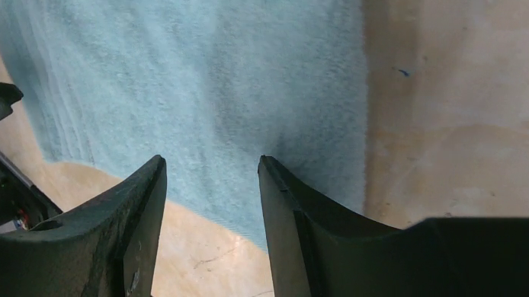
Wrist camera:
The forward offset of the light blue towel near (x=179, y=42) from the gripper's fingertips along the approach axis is 64 millimeters.
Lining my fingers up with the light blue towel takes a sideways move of 20 millimeters to the left.
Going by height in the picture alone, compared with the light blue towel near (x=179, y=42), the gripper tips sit lower.
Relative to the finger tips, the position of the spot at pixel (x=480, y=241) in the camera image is lower.
